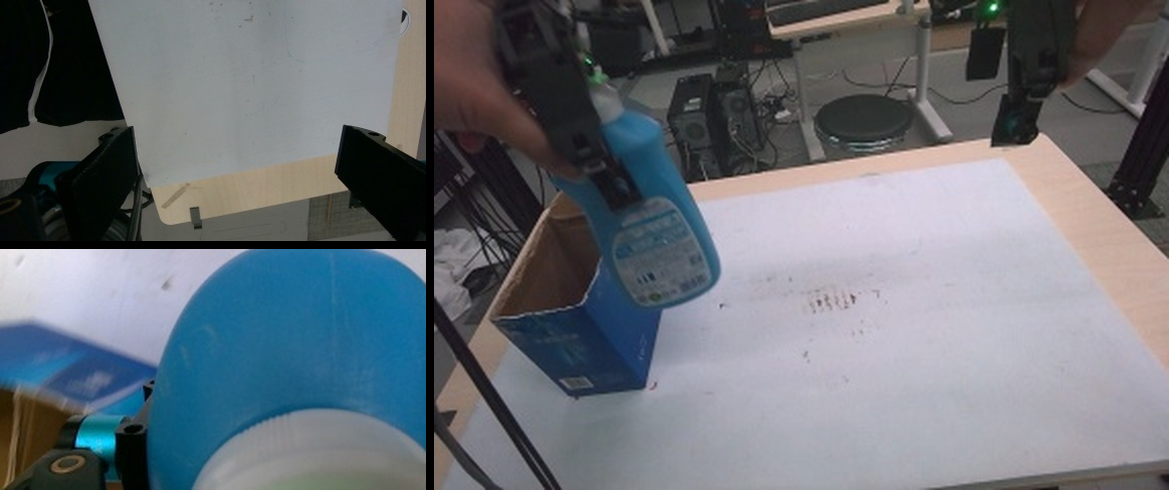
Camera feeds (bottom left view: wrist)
Question: At what distance from the camera does the bottle seen at (316, 350) appear, in meters?
Answer: The bottle seen at (316, 350) sits about 0.082 meters away.

Question: What is the true 3D distance from the spot at pixel (56, 271) to the bottle seen at (316, 350), in meters?
Answer: Estimated: 0.380 meters.

Question: How far would I have to move to get from the spot at pixel (104, 274) to the spot at pixel (127, 347) in a straight line, in meters?
Answer: The distance is about 0.080 meters.

Question: Where along the depth axis is the spot at pixel (4, 264), counting from the camera, in meters?
Answer: It's about 0.402 meters away.

Question: How far back from the lens is the spot at pixel (104, 274), in meters?
Answer: Its depth is about 0.390 meters.

Question: Depth difference? the spot at pixel (56, 271) vs. the spot at pixel (270, 339). (in meters)
Answer: My estimate is 0.311 meters.

Question: Tell me the distance between the spot at pixel (270, 339) and the spot at pixel (4, 264). (in meters)
Answer: Best guess: 0.407 meters.

